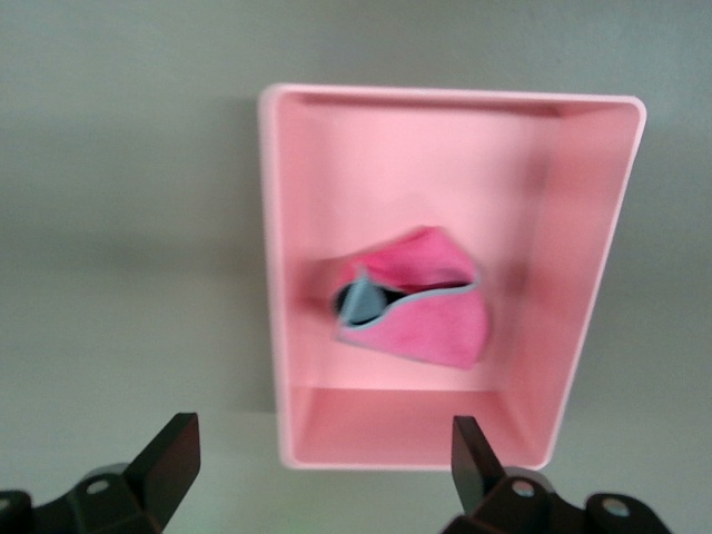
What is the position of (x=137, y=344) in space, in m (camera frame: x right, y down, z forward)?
(-0.234, 0.080, 0.452)

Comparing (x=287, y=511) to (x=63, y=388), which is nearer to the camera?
(x=63, y=388)

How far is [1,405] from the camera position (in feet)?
1.579

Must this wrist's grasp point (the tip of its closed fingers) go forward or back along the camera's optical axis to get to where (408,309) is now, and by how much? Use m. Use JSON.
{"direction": "forward", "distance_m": 0.209}

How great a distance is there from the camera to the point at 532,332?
425 mm

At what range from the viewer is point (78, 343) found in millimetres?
451

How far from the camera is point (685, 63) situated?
1.150 ft

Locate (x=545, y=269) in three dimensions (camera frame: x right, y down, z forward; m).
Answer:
(0.174, 0.001, 0.399)

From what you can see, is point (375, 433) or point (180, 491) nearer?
point (180, 491)

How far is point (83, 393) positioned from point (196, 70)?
37.0 centimetres

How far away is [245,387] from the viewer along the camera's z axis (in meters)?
0.476

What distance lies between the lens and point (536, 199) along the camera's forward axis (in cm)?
39.5

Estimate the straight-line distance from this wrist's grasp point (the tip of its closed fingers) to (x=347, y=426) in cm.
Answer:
28.1

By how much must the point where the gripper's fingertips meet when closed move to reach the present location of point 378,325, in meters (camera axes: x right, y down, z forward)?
(0.028, -0.012, 0.202)

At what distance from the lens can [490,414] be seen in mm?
448

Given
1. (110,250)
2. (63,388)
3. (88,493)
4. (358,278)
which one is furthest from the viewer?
(63,388)

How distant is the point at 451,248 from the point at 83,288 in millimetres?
362

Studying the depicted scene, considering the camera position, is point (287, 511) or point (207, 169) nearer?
point (207, 169)

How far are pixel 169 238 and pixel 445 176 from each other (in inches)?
10.37

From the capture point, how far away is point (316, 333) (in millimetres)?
448

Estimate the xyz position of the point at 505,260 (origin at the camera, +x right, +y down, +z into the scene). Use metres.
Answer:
(0.143, -0.008, 0.420)

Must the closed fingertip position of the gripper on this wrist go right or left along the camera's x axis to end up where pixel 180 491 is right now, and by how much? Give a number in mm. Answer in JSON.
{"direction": "left", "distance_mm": 45}

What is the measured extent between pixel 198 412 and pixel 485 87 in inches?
17.58

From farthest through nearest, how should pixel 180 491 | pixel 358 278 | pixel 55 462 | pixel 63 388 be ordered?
pixel 55 462
pixel 63 388
pixel 358 278
pixel 180 491

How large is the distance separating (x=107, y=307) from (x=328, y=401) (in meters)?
0.247

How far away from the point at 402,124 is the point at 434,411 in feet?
0.946

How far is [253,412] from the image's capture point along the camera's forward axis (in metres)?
0.490
